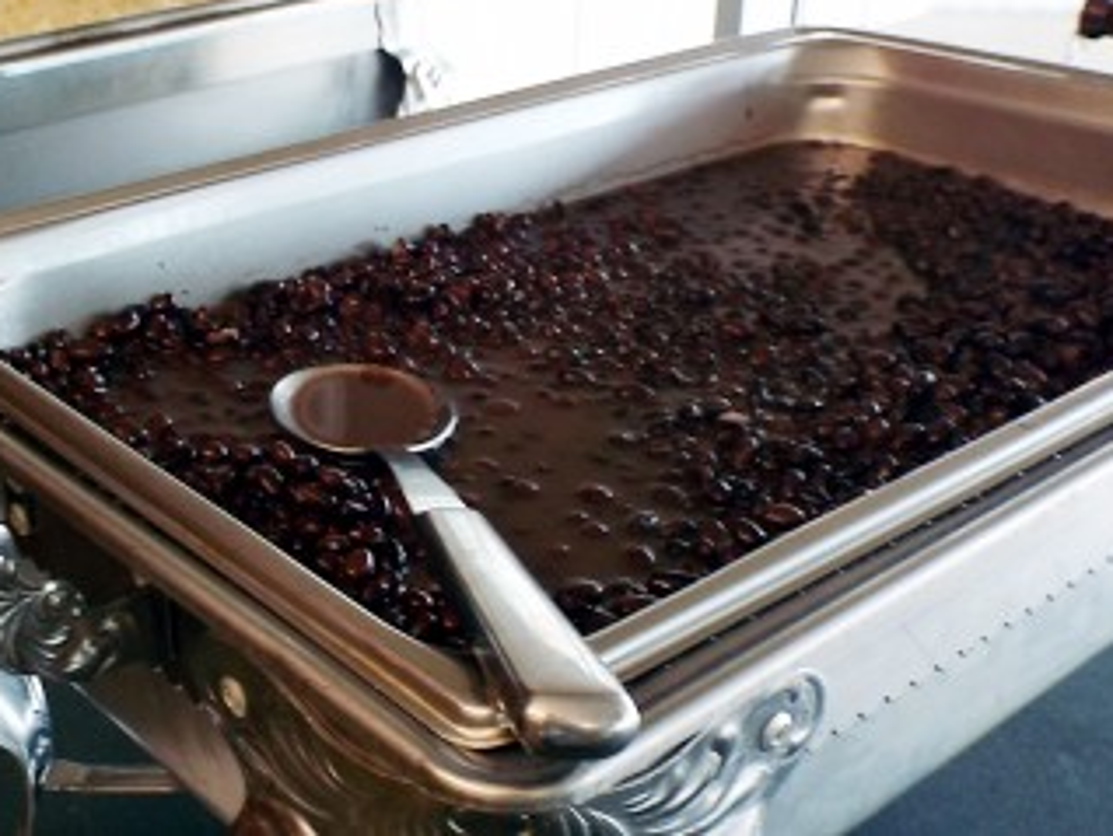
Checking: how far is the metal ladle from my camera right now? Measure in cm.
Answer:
Approx. 118.6 cm
